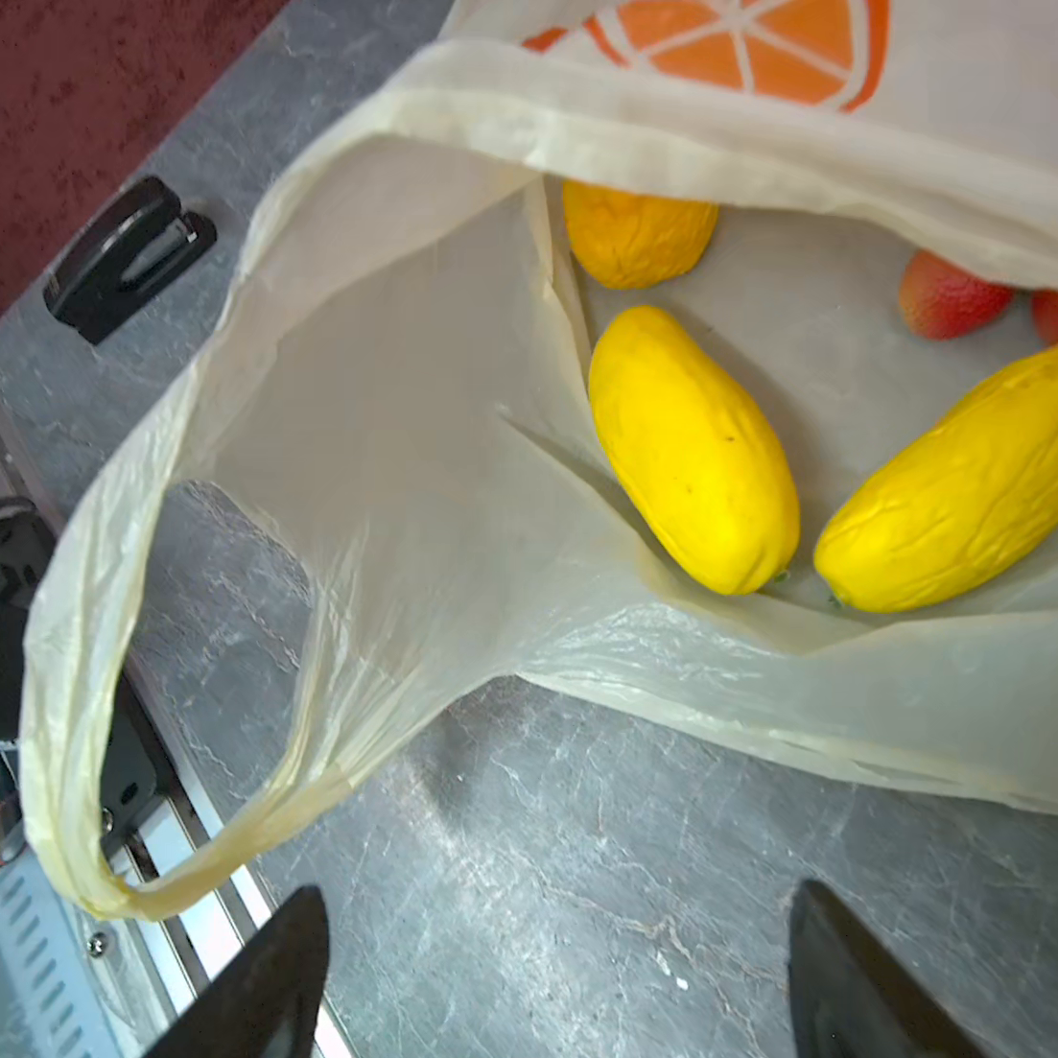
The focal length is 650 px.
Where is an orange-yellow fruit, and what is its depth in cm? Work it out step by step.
Pixel: (635, 239)
Edges: (566, 230), (704, 253)
Apparent size = √((704 − 566)² + (253 − 230)²) = 140 px
True size ≈ 6.1 cm
Depth = focal length × true size ÷ apparent size = 650 × 6.1 ÷ 140 = 28.3 cm
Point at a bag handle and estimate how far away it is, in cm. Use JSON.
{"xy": [66, 698], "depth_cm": 14.4}
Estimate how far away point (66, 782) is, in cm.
14.4
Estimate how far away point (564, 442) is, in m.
0.29
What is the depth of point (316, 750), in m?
0.22
